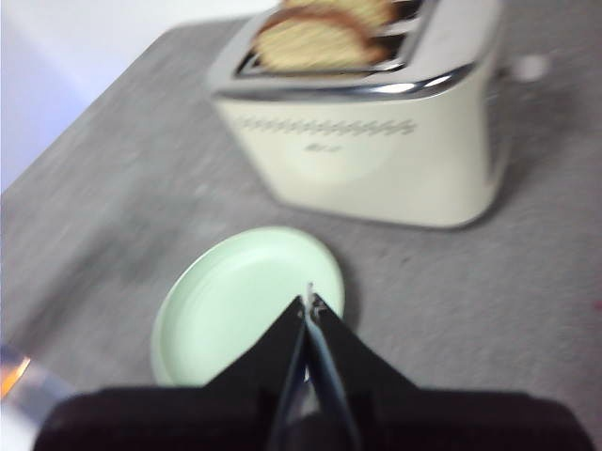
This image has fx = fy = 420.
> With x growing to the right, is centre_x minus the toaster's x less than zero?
Yes.
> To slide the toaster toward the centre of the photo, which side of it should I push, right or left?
Right.
